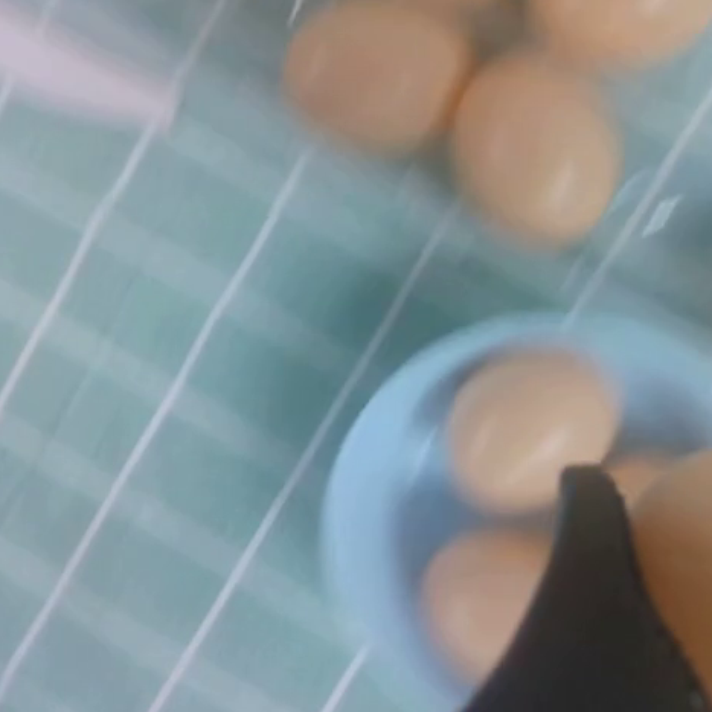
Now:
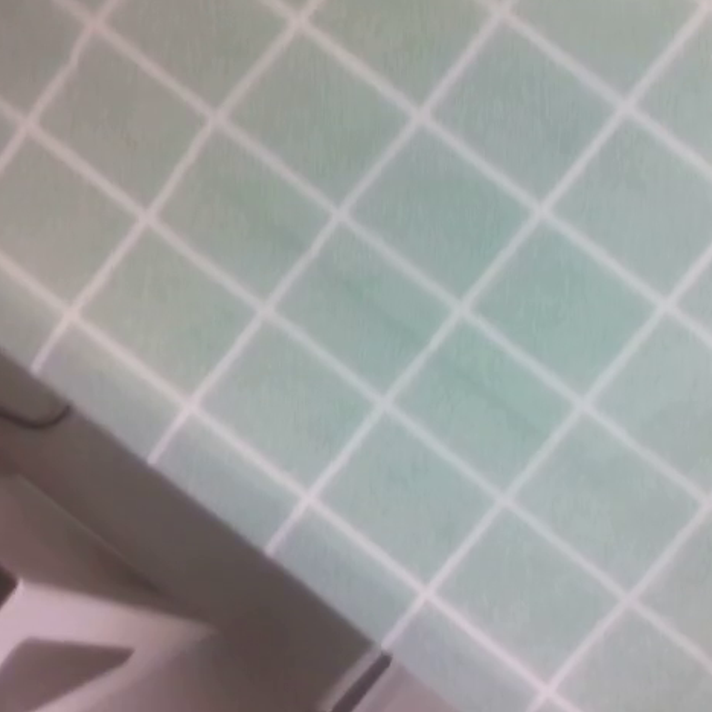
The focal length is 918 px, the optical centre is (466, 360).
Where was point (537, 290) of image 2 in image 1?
out of view
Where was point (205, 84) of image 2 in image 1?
out of view
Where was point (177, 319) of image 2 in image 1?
out of view
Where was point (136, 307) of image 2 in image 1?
out of view
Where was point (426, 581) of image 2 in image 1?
out of view
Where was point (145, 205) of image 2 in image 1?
out of view
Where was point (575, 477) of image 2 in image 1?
out of view
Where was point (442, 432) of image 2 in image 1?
out of view
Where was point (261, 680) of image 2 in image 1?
out of view
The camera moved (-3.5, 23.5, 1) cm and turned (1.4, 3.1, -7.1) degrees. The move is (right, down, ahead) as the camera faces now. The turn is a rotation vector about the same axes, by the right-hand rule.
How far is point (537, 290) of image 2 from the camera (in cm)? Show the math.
Match in image 1: out of view, so can't triangulate
Depth by eye ≈ 28.3 cm
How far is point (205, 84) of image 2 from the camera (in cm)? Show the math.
Match in image 1: out of view, so can't triangulate
Depth by eye ≈ 29.1 cm
